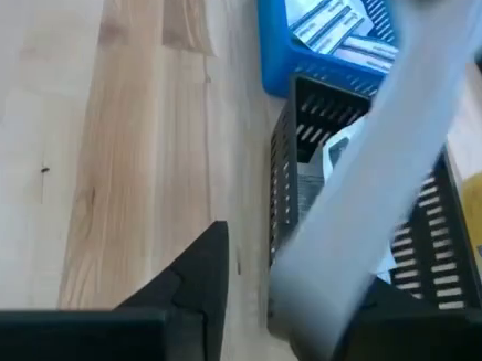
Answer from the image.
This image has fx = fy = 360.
Left or right: which way must the jaws travel to line up with the black tray seen at <435, 273>?
right
In the eye-in-hand camera, how far vertically is the black tray seen at <435, 273> from the gripper's approach line in inches? Use signs: + is up.
-2.7
How far ahead of the fingertips is the black tray seen at <435, 273>, measured along the gripper's pointing direction in inches?
3.0
